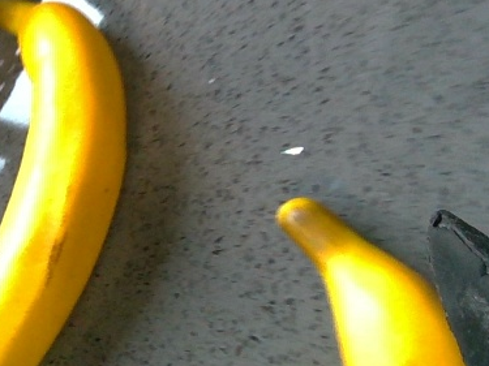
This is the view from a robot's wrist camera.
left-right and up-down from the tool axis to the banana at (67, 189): Left: 0.05 metres and down: 0.05 metres.
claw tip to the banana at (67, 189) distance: 0.10 metres.
